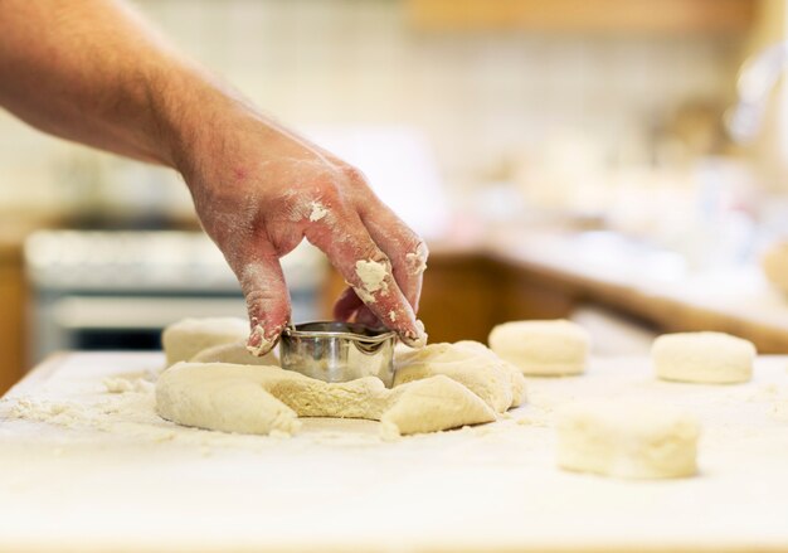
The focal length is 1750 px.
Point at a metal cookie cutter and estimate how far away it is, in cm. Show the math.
Pixel: (337, 352)
Edges: (280, 345), (393, 357)
Apparent span = √((393 − 280)² + (357 − 345)²) = 114 px
Real span ≈ 6.3 cm
Distance = focal length × real span / apparent span = 1750 × 6.3 / 114 = 96.7 cm
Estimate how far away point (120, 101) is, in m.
1.094
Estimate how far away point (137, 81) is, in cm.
107.6
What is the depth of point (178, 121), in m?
1.034
